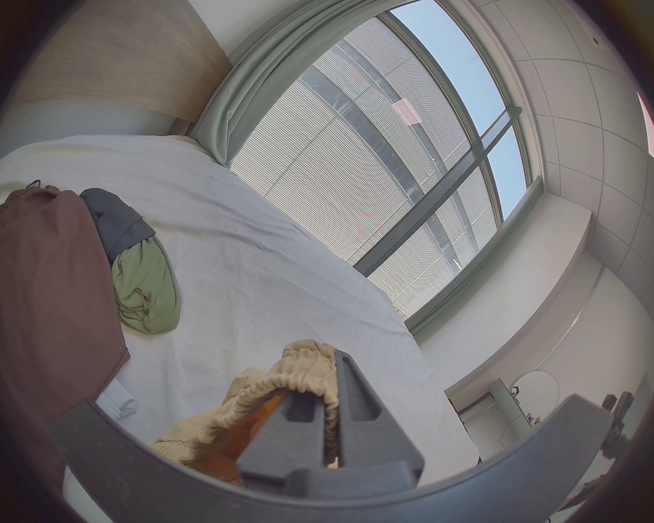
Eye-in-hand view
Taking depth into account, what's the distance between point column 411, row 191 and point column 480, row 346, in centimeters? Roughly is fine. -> about 164 centimeters
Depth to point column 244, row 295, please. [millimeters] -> about 346 millimeters
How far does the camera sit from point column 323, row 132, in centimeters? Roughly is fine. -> about 97 centimeters
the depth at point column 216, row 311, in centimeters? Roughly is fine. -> about 27 centimeters
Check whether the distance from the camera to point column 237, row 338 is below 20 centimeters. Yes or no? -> no
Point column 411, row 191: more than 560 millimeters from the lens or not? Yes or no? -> yes
